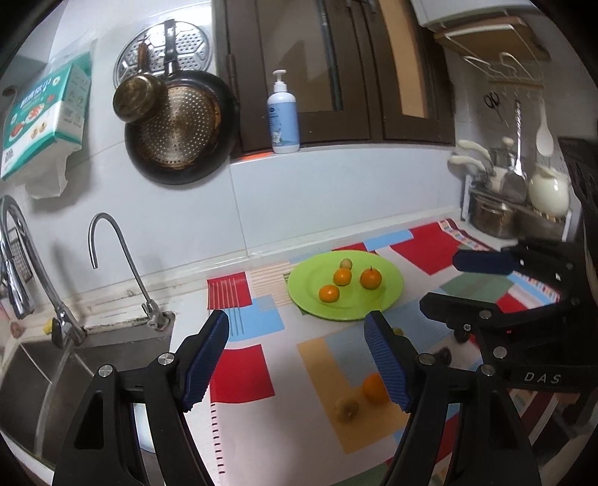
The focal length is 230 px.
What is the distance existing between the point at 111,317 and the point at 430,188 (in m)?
0.934

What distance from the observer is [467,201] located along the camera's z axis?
1.975 feet

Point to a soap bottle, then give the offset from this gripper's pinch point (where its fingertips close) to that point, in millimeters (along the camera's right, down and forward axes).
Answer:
(283, 116), offset (-26, -310, 271)

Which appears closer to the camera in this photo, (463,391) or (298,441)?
(463,391)

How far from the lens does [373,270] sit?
404 mm

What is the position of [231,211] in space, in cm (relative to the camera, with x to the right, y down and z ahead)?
(-13.4, -8.6, 45.2)

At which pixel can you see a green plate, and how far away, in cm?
[310, 290], 42.5 cm

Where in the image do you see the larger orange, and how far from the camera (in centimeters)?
(374, 389), 21.0 centimeters

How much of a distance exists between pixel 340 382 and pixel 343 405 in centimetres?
5.0

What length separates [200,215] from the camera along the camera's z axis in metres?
0.434

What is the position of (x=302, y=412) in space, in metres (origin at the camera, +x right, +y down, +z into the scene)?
(0.007, 0.187, 0.224)

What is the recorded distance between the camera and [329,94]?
47.7cm

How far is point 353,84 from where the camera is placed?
0.458 metres

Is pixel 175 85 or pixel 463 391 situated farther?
pixel 175 85

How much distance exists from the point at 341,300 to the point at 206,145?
14.21 inches

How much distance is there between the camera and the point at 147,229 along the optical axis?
1.336 feet

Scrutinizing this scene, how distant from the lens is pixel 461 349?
9.93 inches

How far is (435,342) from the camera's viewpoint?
0.913ft

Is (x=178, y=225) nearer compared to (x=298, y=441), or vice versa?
(x=298, y=441)

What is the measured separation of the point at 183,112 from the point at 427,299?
422 mm

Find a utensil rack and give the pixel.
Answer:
[521,82]
